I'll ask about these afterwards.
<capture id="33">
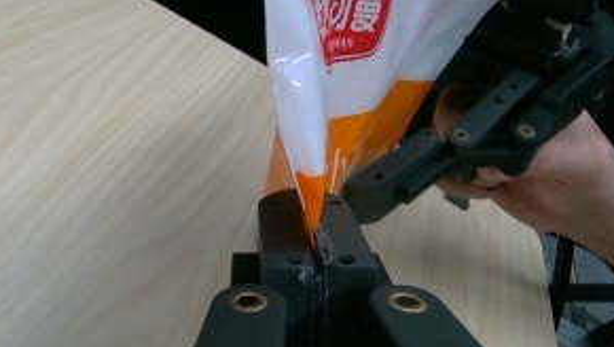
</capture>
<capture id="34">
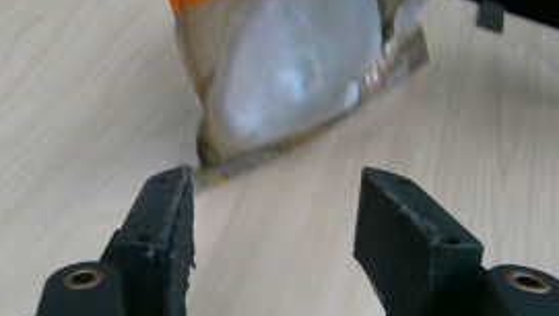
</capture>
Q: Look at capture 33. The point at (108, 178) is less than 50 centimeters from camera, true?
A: Yes.
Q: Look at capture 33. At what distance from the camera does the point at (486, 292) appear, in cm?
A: 32.3 centimeters.
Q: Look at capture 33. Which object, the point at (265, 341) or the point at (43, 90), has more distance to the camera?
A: The point at (43, 90).
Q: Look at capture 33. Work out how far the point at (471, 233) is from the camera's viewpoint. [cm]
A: 36.6 centimeters.
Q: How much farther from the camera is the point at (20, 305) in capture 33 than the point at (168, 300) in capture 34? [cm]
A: 10.4 centimeters.
